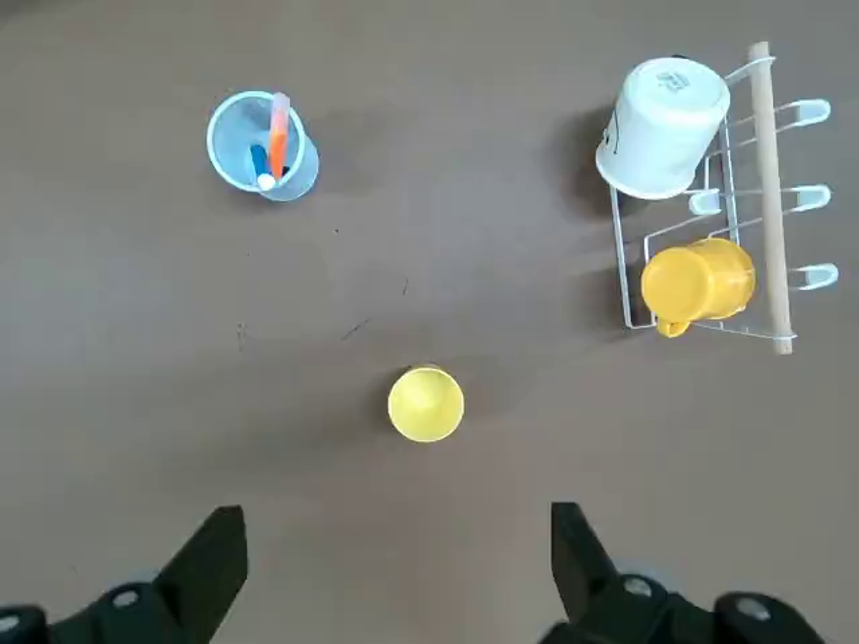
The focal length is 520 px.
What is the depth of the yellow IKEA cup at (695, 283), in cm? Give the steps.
True span: about 9.8 cm
Endpoints: (645, 302), (752, 262)
Span in pixels = sqrt((752 - 645)^2 + (302 - 262)^2) = 114 px
Depth = focal length * true span / span in pixels = 520 * 9.8 / 114 = 44.7 cm
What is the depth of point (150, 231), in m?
0.57
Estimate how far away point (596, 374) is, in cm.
59.9
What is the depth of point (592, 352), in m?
0.60
